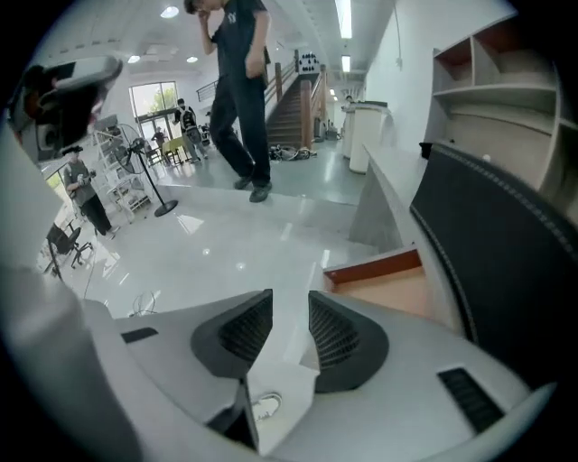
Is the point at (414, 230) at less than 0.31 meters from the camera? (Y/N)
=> Y
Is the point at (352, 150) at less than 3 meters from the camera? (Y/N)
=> Y
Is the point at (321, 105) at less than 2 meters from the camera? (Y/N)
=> N
